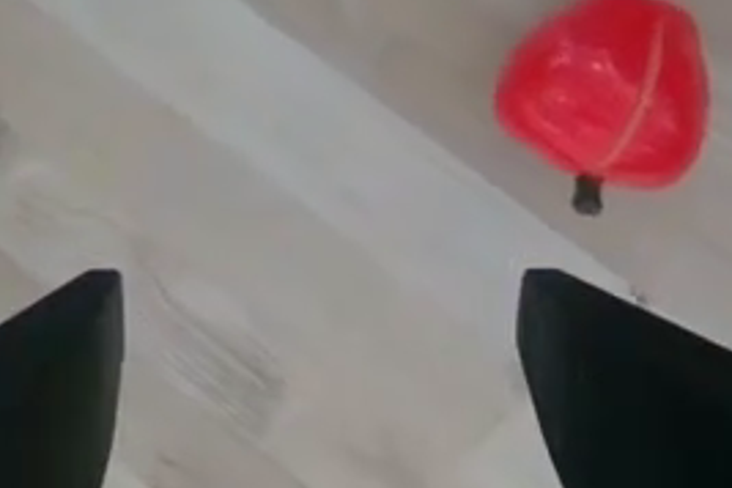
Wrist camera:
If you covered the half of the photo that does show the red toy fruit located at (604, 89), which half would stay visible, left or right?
left
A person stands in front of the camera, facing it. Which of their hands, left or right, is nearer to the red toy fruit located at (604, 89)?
left
